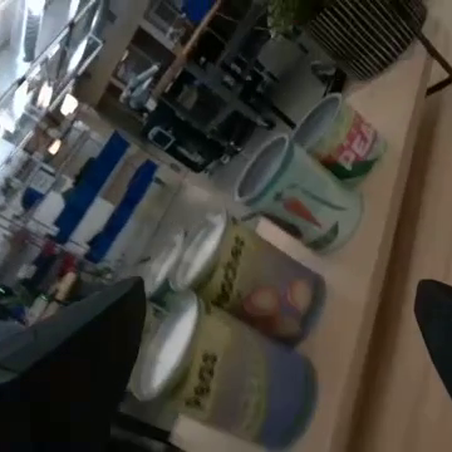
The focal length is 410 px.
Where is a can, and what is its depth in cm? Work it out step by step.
Pixel: (235, 381)
Edges: (208, 424), (252, 330)
Apparent size = √((252 - 208)² + (424 - 330)²) = 104 px
Real size ≈ 6.2 cm
Distance = focal length · real size / apparent size = 410 · 6.2 / 104 = 24.4 cm
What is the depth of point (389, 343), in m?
0.295
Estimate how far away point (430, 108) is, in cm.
41.3
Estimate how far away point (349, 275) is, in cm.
30.0
